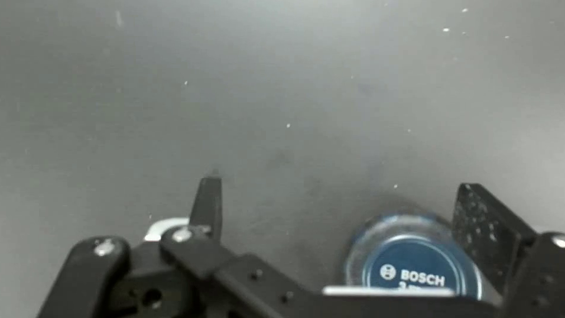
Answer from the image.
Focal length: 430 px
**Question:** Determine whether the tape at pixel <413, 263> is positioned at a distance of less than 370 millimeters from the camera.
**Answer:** yes

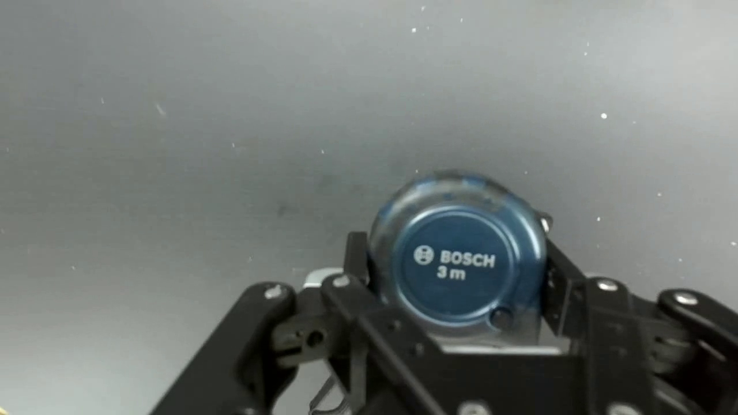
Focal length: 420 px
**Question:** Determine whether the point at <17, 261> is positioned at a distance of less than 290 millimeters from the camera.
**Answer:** no

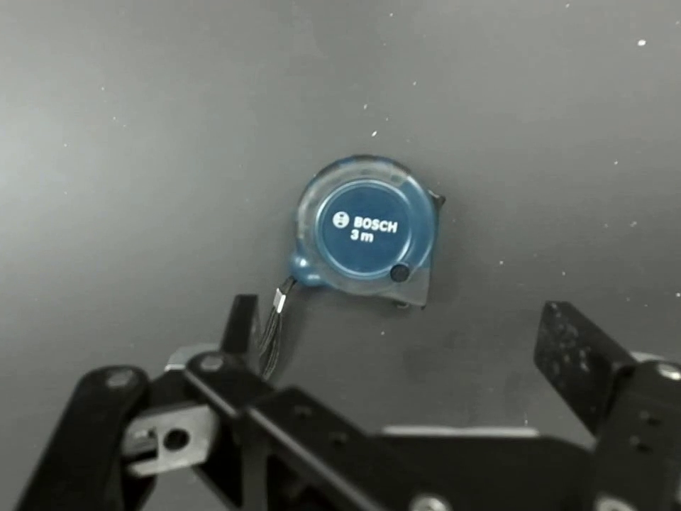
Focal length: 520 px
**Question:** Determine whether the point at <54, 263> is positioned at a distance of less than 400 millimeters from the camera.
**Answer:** yes

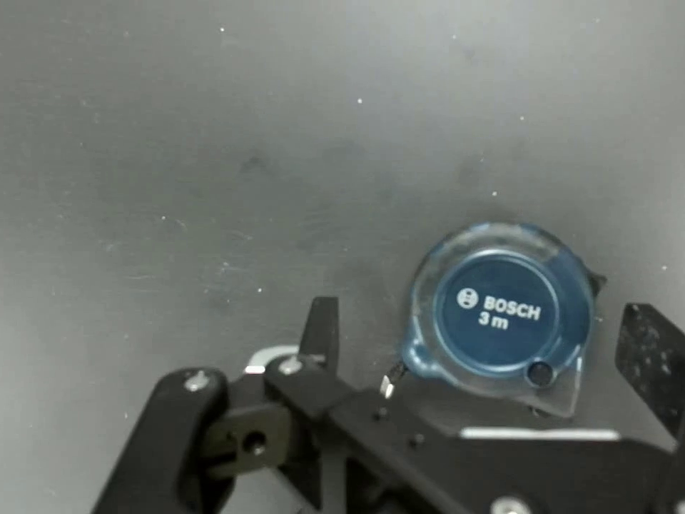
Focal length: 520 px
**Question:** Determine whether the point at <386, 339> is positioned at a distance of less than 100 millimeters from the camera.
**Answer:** no

